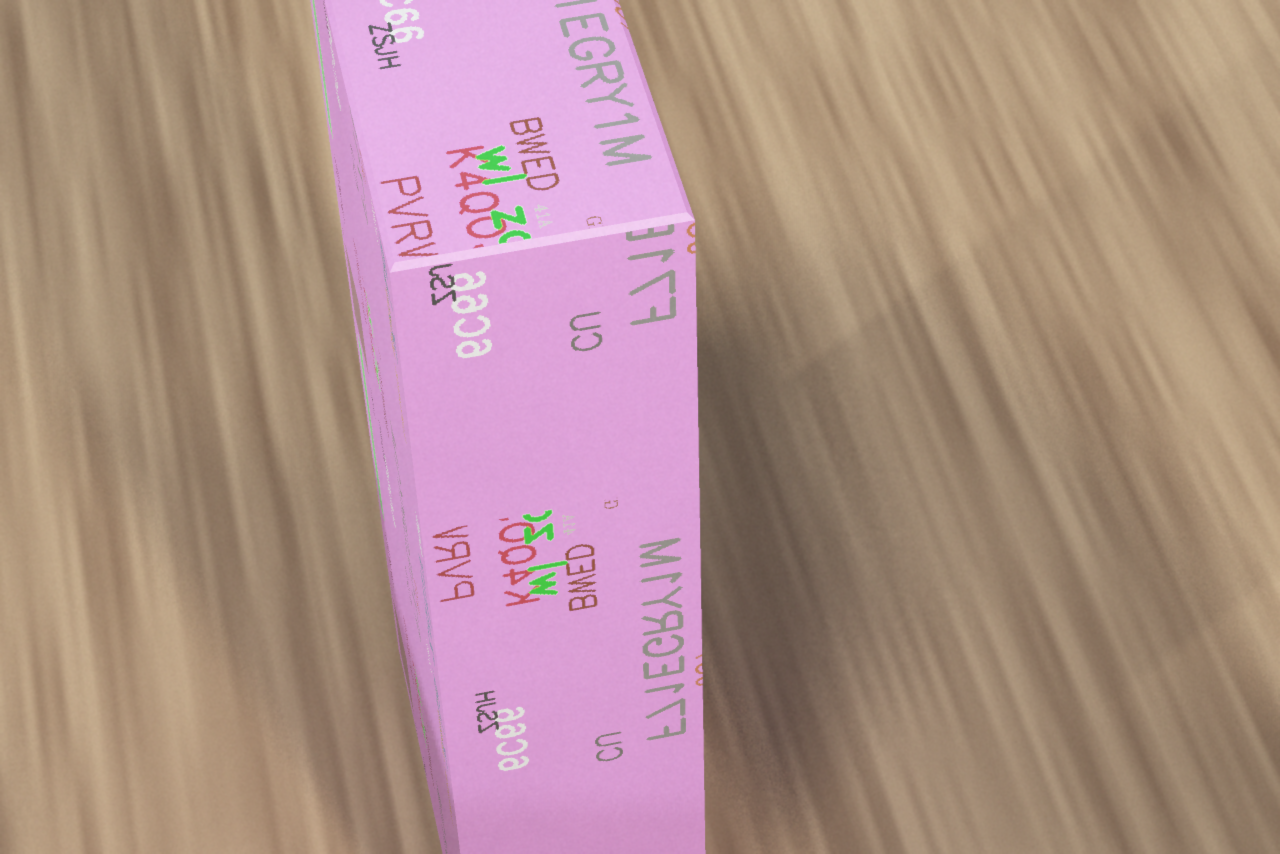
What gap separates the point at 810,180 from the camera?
636mm

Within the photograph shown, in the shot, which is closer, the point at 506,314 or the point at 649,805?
the point at 506,314

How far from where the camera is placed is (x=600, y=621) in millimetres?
419

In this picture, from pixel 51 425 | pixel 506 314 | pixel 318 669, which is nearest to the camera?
pixel 506 314

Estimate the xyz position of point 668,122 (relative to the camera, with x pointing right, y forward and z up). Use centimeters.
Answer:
(0.6, 65.0, 6.7)

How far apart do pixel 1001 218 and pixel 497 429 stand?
0.262 meters

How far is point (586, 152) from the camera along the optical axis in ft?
1.229

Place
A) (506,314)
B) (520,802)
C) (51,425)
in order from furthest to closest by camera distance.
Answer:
1. (51,425)
2. (520,802)
3. (506,314)

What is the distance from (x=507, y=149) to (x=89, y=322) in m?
0.256

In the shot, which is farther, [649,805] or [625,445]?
[649,805]

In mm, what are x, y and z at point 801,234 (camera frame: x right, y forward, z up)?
(34, 624, 41)

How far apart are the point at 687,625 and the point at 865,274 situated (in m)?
0.205

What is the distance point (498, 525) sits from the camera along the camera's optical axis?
0.400 m

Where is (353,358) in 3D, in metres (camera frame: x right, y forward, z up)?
(-0.058, 0.602, 0.014)

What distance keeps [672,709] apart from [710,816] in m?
0.090

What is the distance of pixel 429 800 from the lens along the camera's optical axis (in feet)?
1.727

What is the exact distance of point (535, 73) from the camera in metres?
0.385

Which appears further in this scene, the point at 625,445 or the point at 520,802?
the point at 520,802

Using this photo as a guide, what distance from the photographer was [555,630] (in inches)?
16.47

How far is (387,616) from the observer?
1.823 feet

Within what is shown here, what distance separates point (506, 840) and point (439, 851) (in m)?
0.070

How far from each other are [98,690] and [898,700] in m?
0.147

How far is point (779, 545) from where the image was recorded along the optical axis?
1.854 feet
